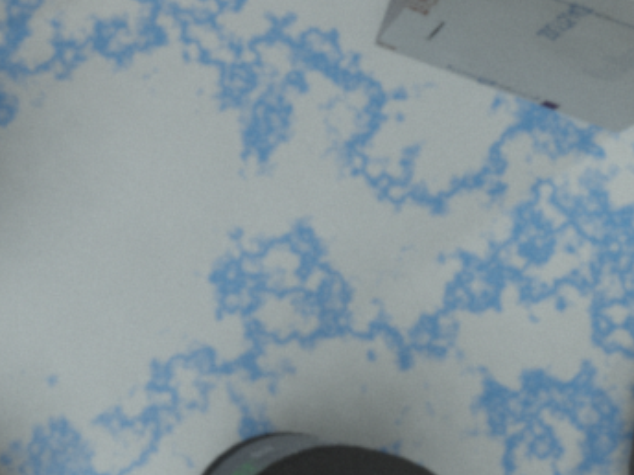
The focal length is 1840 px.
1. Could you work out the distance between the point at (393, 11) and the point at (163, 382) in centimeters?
16.0 centimetres
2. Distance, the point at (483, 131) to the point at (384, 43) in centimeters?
5.1 centimetres
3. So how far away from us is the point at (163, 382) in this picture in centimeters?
68.2 centimetres
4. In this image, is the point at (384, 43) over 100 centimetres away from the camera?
no
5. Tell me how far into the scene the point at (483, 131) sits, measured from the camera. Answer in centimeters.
70.4 centimetres
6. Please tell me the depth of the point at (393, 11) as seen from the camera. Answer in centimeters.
67.0 centimetres
